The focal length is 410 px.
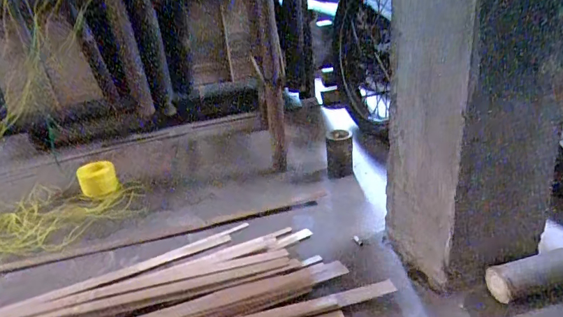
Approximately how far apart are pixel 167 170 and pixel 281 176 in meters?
0.331

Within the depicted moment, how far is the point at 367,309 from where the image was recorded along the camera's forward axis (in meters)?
0.694

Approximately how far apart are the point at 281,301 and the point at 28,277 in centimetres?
54.2

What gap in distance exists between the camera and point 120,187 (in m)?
1.170

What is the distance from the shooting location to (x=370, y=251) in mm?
807

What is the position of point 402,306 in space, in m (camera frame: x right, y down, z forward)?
(0.203, 0.247, 0.693)

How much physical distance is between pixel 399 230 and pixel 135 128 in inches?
40.69

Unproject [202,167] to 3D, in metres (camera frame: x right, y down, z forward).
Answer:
(-0.226, 0.027, 1.190)

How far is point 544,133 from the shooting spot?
26.09 inches

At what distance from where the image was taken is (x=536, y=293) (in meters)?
0.661

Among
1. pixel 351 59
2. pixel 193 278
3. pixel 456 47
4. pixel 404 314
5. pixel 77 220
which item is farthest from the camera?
pixel 351 59

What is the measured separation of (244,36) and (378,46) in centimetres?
39.9

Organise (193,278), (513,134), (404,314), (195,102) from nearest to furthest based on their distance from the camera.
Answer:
1. (513,134)
2. (404,314)
3. (193,278)
4. (195,102)

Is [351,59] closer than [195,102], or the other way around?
[351,59]

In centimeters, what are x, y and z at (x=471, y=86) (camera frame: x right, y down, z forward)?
(25.6, -9.7, 55.9)

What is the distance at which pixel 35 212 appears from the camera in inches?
41.99

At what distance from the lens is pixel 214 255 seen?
0.839m

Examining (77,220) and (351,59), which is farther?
(351,59)

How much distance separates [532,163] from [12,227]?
3.673 ft

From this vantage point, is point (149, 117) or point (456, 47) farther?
point (149, 117)

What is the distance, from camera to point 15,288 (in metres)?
0.825

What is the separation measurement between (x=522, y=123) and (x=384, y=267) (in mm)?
339

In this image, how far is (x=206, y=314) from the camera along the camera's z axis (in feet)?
2.274
